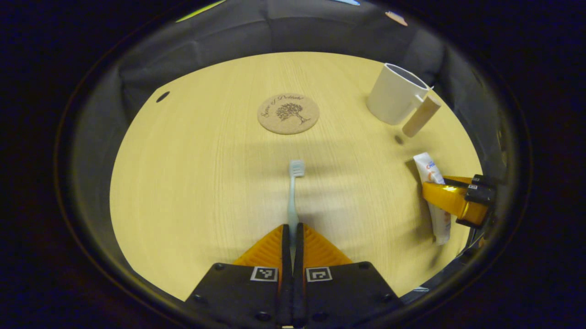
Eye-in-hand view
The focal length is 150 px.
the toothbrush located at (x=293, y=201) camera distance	17.1 centimetres
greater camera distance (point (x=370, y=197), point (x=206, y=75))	point (x=206, y=75)
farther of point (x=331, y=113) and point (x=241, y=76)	point (x=241, y=76)
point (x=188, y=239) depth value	14.6 centimetres
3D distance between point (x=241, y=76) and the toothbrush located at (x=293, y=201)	36.3 centimetres
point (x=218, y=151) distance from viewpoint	20.2 centimetres
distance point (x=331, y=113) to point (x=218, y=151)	19.8 centimetres
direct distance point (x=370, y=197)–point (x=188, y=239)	26.6 centimetres
